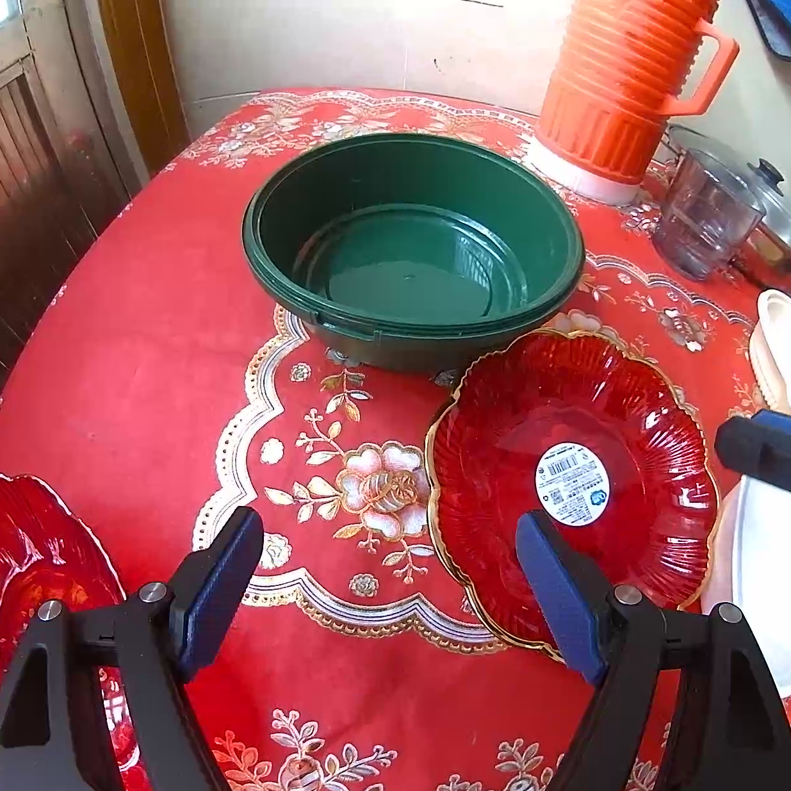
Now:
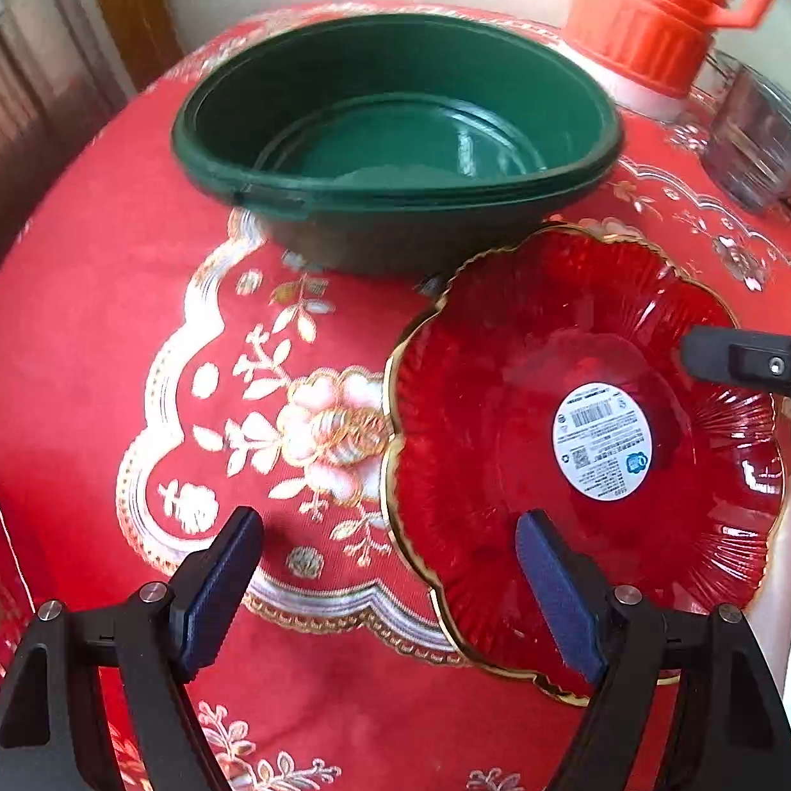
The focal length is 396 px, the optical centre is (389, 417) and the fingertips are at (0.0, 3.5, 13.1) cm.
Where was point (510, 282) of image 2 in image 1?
[503, 374]
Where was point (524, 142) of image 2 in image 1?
[509, 253]
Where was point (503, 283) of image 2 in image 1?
[498, 376]
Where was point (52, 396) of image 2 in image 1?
[117, 457]
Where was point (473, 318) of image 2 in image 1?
[479, 403]
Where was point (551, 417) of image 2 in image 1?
[534, 470]
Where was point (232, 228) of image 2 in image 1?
[278, 324]
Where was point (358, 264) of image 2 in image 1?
[389, 363]
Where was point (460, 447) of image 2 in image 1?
[476, 494]
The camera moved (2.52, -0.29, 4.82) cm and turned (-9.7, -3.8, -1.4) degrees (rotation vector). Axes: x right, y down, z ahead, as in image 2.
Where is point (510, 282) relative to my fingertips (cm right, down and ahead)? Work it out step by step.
In image 1: (503, 374)
Lens distortion: too large to triangulate
Depth by eye ~ 12.2 cm
Right of the camera ~ 4.0 cm
Down from the camera ~ -4.5 cm
From the fingertips = (right, down, depth) - fingertips = (4.0, -4.5, 12.2) - (0.0, 3.5, 13.1) = (4.0, -8.0, -0.9) cm
Would the fingertips close on that exact spot? no
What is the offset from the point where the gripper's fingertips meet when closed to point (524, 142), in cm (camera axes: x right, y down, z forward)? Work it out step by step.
In image 1: (509, 253)
Lens distortion: too large to triangulate
Depth by eye ~ 15.0 cm
Right of the camera ~ 6.6 cm
Down from the camera ~ -13.4 cm
From the fingertips = (right, down, depth) - fingertips = (6.6, -13.4, 15.0) - (0.0, 3.5, 13.1) = (6.6, -16.9, 1.9) cm
Would the fingertips close on that exact spot? no
